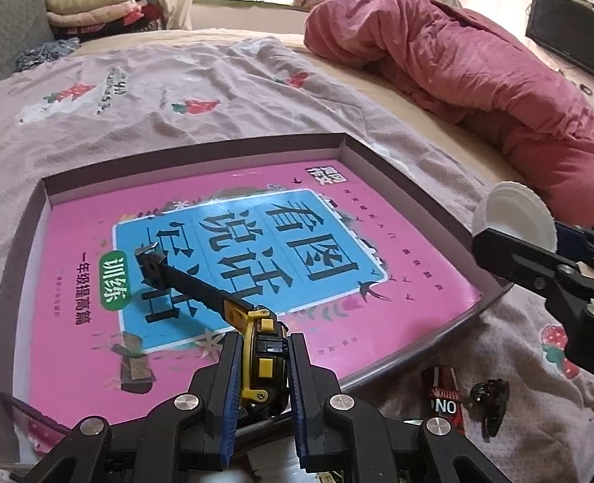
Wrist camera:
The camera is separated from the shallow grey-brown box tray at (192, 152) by 25.8 cm.
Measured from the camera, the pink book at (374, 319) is 17.9 cm away.
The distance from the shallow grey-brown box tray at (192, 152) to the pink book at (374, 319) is 20.3 cm.
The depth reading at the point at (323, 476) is 11.2 cm.
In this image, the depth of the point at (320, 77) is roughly 52.9 cm.
